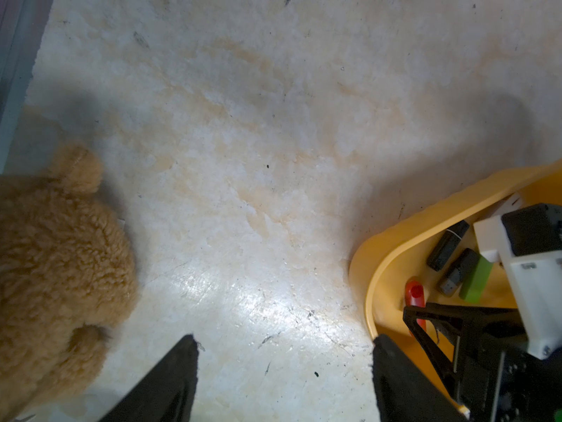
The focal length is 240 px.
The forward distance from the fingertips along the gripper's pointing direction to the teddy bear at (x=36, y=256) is 49 millimeters.
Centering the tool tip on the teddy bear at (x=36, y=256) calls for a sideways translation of 147 millimeters left.
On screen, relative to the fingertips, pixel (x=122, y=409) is lower.
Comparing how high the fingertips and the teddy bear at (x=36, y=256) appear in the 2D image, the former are lower.
